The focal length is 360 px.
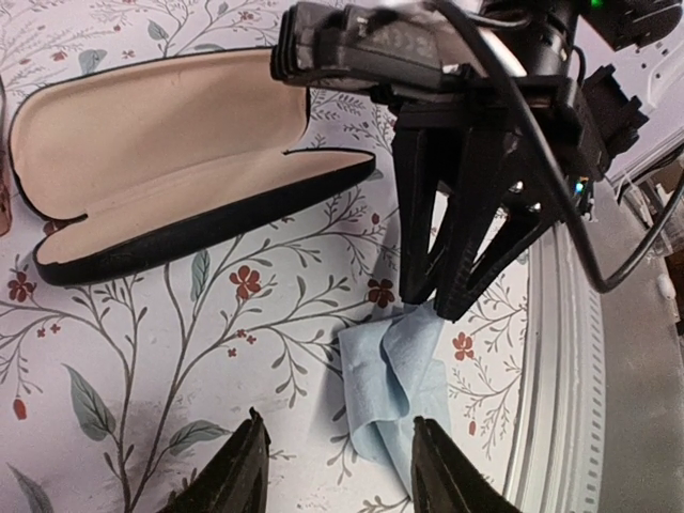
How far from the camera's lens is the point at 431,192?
16.7cm

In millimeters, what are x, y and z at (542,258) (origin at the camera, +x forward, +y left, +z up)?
(297, -185, -6)

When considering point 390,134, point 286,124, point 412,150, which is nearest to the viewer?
point 412,150

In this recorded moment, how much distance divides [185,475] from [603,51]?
761 millimetres

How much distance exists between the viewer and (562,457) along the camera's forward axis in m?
0.198

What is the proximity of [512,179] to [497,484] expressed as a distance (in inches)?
6.72

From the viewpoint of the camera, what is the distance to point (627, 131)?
291 mm

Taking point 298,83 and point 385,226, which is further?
point 385,226

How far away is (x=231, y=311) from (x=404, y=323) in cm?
7.9

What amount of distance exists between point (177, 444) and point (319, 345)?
0.077 m

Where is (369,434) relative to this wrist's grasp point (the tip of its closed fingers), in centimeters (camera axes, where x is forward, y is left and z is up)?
(5.7, -1.3, -3.1)

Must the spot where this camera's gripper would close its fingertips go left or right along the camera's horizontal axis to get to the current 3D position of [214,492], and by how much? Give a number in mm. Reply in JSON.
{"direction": "left", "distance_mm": 25}

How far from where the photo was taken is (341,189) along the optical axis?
15.4 centimetres

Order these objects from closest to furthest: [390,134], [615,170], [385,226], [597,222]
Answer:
1. [385,226]
2. [390,134]
3. [597,222]
4. [615,170]

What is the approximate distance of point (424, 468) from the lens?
8.0cm

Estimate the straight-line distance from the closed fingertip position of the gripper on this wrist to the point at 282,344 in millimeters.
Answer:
69

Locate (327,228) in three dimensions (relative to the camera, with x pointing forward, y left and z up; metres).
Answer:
(0.199, 0.006, 0.013)

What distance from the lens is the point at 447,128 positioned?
146mm

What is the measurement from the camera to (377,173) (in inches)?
9.51

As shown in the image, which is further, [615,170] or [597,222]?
[615,170]

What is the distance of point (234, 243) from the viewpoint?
16.9cm

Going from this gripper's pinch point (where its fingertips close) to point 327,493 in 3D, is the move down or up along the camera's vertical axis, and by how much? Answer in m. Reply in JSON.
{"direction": "down", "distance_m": 0.051}

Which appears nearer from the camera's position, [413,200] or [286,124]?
[413,200]

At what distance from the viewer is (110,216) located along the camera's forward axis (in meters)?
0.136

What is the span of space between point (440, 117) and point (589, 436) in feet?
0.893

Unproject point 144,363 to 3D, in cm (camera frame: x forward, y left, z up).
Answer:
(12.6, 7.7, -4.4)

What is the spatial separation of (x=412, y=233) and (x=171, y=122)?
0.125 m
